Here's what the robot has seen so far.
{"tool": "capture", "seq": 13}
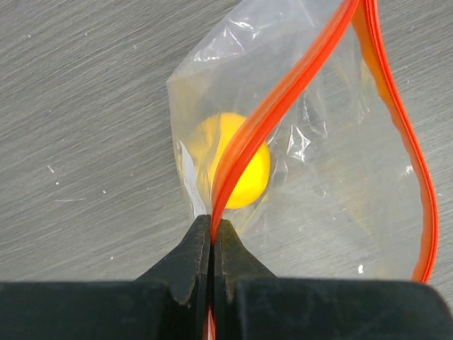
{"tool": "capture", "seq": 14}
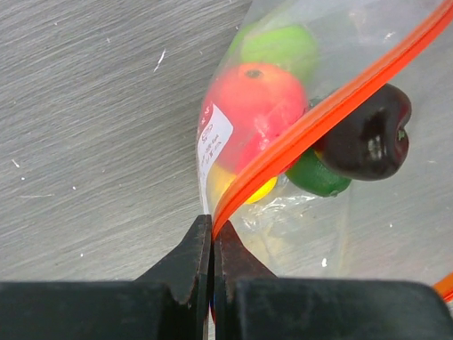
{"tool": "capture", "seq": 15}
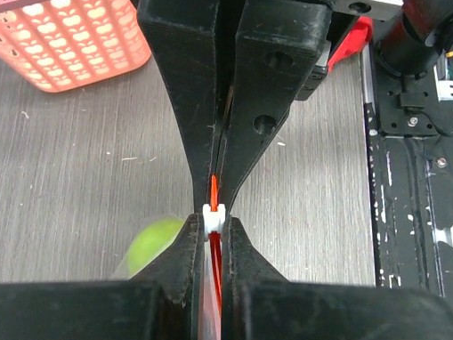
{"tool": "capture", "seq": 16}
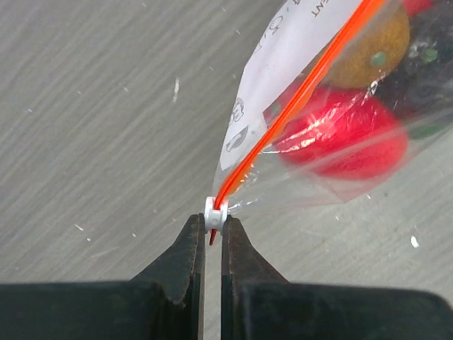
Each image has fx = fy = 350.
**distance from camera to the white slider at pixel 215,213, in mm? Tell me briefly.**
140 millimeters, roughly.

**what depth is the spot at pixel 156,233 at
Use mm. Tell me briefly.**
Looks like 366 millimeters.

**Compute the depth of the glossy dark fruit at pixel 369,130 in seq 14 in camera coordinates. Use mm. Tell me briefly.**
209 millimeters.

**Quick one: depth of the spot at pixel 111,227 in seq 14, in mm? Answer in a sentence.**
It's about 363 millimeters away.

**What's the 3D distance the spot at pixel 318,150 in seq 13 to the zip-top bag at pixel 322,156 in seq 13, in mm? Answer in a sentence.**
I'd say 7 millimeters.

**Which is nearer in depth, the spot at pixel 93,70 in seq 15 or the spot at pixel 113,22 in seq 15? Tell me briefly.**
The spot at pixel 113,22 in seq 15, I think.

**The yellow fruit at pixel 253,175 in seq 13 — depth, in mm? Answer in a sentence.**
It's about 298 millimeters away.

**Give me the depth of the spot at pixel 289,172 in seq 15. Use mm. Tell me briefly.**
Roughly 388 millimeters from the viewpoint.

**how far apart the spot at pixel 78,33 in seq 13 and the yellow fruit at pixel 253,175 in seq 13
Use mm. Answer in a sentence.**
They're about 242 millimeters apart.

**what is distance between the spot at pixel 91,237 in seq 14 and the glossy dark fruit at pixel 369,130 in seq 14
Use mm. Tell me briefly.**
Around 291 millimeters, point to point.

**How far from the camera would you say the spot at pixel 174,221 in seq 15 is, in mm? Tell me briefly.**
Approximately 366 millimeters.

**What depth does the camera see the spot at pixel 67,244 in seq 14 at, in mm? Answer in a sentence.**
It's about 364 millimeters away.

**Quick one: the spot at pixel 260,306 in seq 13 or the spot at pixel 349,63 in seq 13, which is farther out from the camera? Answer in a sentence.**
That's the spot at pixel 349,63 in seq 13.

